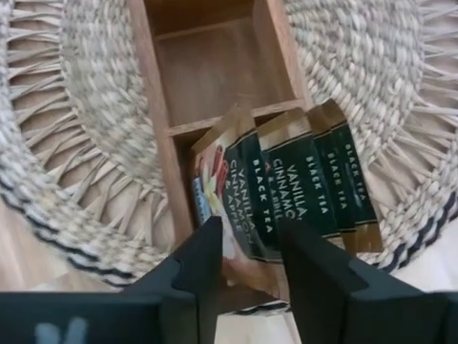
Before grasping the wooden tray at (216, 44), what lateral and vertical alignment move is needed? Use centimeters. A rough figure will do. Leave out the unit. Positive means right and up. -1, +6
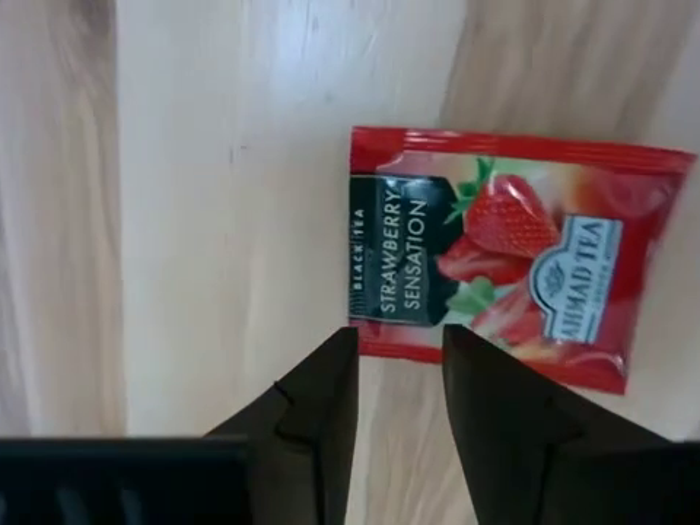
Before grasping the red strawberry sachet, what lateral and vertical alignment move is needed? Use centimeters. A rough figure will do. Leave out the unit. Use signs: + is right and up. +3, +2
